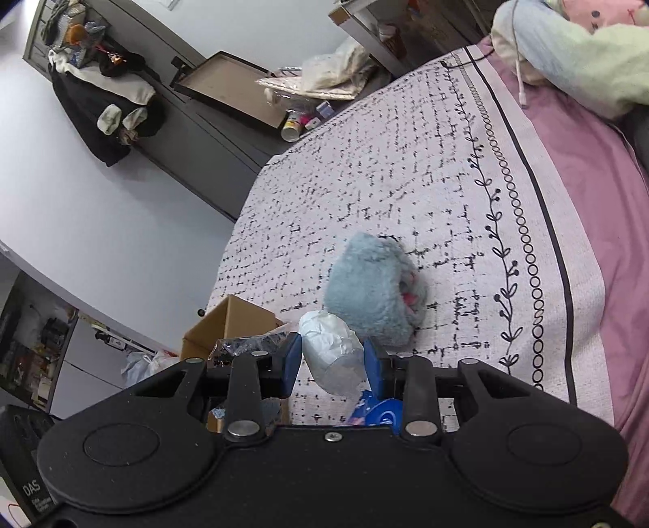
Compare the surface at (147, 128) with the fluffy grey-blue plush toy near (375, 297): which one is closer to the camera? The fluffy grey-blue plush toy near (375, 297).
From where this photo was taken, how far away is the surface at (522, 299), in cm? 21.9 centimeters.
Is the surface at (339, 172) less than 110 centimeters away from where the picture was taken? Yes.
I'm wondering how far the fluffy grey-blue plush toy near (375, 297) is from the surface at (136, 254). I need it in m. 1.509 meters.
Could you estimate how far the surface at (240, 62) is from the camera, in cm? 98.6 centimeters.
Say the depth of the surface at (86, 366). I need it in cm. 171.2 centimeters.
